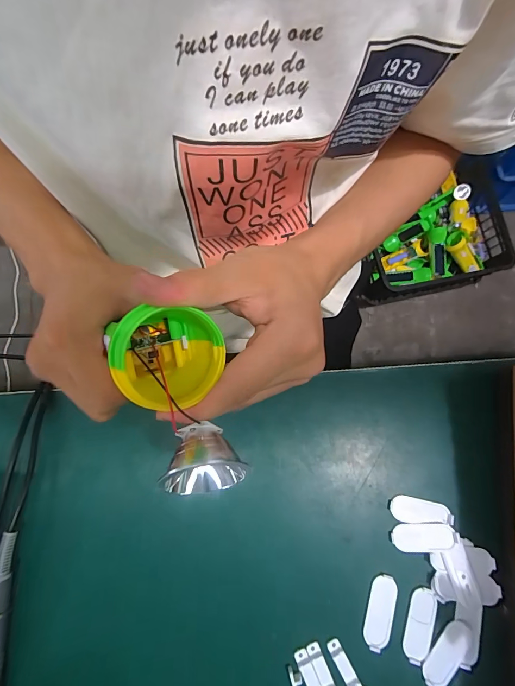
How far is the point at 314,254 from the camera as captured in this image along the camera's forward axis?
21.3cm

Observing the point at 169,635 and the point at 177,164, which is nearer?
the point at 177,164

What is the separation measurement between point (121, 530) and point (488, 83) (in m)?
0.41

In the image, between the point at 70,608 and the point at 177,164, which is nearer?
the point at 177,164

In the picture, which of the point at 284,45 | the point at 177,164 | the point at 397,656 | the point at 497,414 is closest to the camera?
the point at 284,45

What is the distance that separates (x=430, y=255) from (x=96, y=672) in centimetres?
109.8

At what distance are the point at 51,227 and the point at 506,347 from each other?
1281mm

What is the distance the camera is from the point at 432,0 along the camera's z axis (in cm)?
14.5

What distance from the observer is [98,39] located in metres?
0.14

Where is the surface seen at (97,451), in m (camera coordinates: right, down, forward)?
(-0.134, 0.090, 0.279)

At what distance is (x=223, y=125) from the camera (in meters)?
0.17

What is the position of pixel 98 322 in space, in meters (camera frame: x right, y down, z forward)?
(-0.088, -0.012, 0.184)

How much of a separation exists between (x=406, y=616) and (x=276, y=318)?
0.26 meters

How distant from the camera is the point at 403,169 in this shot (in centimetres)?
27.7

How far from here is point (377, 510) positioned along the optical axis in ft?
0.91

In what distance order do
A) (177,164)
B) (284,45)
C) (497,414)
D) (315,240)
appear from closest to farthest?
(284,45), (177,164), (315,240), (497,414)

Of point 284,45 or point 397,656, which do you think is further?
point 397,656

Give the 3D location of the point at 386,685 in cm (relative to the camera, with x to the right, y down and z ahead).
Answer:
(9.5, 25.3, 24.7)

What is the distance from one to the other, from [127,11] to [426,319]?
3.732 feet

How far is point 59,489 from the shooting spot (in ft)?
0.87

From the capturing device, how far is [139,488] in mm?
285

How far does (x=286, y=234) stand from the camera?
0.29 m

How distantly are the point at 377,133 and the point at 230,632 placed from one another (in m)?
0.38
